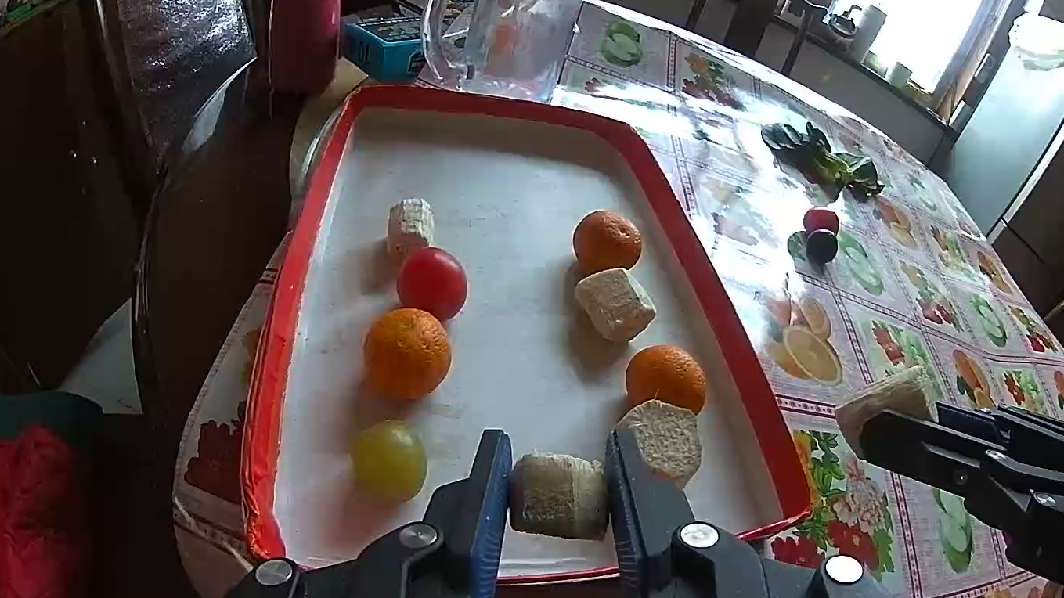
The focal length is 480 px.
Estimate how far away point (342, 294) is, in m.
0.206
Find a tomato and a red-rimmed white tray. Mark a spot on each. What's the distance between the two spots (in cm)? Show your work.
Tomato: at (430, 277), depth ≈ 19.3 cm
Red-rimmed white tray: at (508, 174), depth ≈ 30.1 cm
Offset across the image ≈ 7.9 cm
Depth offset = 30.1 - 19.3 = 10.8 cm
Distance = √(offset across the image² + depth offset²) = √(7.9² + 10.8²) = 13.4 cm
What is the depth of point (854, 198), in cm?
47.8
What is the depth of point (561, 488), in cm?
10.4
